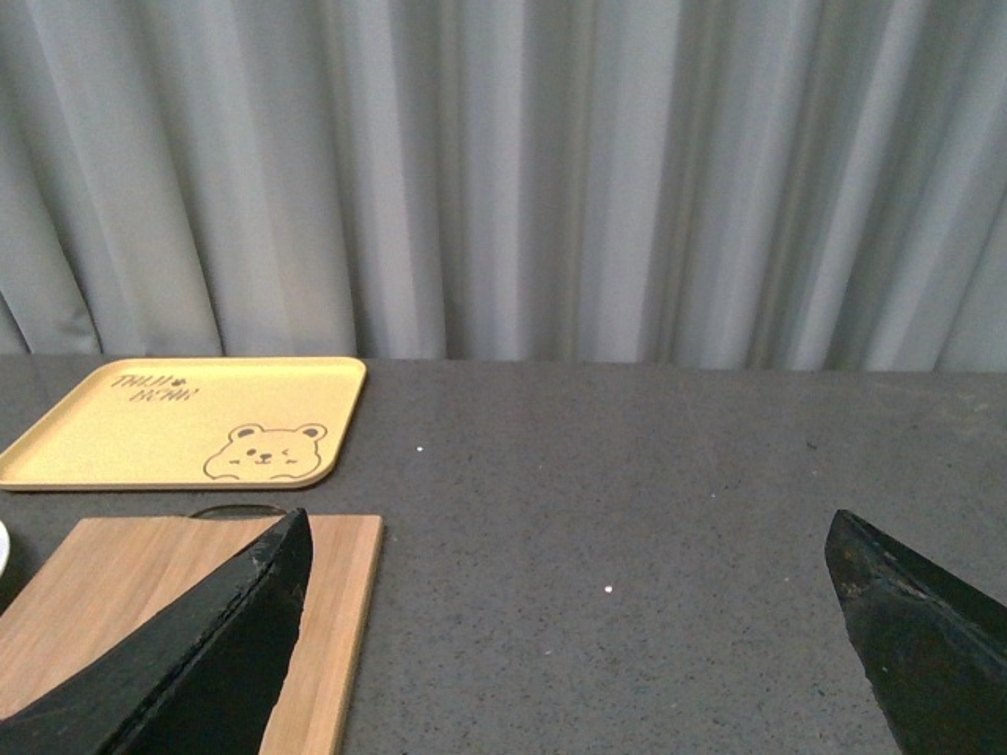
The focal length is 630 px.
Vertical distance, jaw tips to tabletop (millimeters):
270
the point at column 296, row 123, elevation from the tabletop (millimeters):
268
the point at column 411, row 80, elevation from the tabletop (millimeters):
305
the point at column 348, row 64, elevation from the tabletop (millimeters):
319
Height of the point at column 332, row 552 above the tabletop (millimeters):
15
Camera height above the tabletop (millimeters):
338
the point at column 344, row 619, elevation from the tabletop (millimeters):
15
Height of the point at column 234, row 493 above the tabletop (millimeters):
0
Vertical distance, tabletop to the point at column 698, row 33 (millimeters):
346
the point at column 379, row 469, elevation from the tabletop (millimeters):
0
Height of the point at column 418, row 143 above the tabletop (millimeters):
246
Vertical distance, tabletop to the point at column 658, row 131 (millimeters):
260
